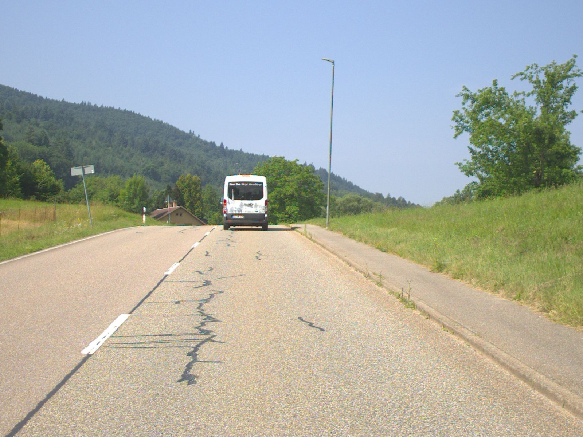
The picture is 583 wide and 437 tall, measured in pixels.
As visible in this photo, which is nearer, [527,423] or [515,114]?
[527,423]

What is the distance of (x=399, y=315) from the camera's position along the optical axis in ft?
53.0

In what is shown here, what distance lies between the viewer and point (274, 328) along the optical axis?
14659 mm

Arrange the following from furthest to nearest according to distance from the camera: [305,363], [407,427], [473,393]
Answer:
[305,363], [473,393], [407,427]

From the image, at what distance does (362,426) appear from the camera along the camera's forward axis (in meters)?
8.52

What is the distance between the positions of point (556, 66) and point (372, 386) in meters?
45.2

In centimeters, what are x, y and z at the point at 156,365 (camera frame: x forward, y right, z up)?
(1153, -125, -135)

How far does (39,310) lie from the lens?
16969 mm

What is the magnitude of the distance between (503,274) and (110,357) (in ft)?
30.0

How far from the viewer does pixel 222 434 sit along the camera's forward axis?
821 cm

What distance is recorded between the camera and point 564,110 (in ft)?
174

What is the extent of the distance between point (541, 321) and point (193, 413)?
6772 mm

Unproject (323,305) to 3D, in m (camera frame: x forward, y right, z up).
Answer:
(17.67, 0.46, -1.22)

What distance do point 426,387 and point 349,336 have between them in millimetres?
3795

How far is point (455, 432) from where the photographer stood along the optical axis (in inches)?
327

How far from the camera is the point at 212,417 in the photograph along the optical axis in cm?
882

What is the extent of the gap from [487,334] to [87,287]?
949 centimetres

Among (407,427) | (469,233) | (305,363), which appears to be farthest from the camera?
(469,233)

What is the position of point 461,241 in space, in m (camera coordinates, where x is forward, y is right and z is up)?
(27.38, 3.72, -0.50)

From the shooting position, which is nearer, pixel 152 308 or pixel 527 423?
pixel 527 423

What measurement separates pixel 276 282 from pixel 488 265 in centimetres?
374

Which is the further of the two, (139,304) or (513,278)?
(513,278)

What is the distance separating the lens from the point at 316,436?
806 centimetres
